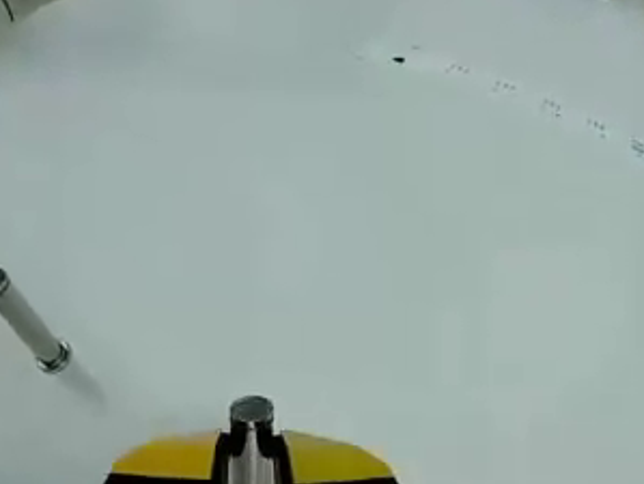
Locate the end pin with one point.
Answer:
(248, 478)

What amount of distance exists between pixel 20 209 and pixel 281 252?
0.159 metres

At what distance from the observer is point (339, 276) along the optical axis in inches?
8.24

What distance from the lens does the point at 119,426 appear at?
0.492 feet

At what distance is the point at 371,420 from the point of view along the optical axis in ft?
0.532

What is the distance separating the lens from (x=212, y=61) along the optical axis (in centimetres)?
36.3

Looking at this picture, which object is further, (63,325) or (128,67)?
(128,67)

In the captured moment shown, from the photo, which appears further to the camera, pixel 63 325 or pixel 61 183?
pixel 61 183

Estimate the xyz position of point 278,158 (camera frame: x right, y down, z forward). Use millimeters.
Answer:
(-25, -50, 269)

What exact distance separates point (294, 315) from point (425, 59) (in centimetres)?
29.8

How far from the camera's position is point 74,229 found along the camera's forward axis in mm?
219

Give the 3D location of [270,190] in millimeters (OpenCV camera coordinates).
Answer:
(-28, -28, 248)

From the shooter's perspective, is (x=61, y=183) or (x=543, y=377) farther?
(x=61, y=183)

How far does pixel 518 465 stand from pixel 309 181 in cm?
18.0

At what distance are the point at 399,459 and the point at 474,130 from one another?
9.25 inches

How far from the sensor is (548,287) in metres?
0.213

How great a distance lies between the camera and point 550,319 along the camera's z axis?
199 millimetres

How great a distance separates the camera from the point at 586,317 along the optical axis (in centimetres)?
20.1
